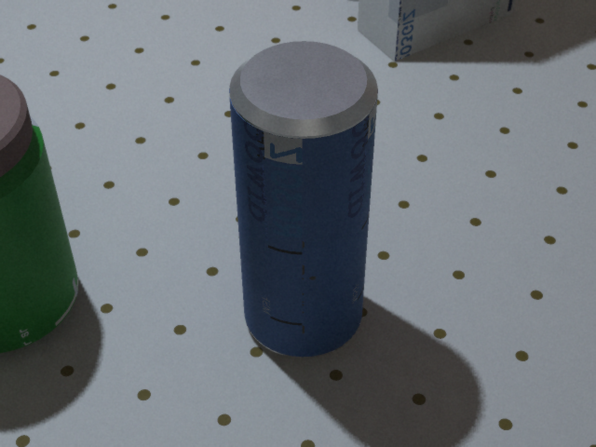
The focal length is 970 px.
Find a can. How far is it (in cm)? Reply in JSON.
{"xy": [303, 193], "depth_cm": 34.7}
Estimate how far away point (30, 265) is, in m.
0.395
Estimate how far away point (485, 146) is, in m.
0.519
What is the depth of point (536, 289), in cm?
45.0
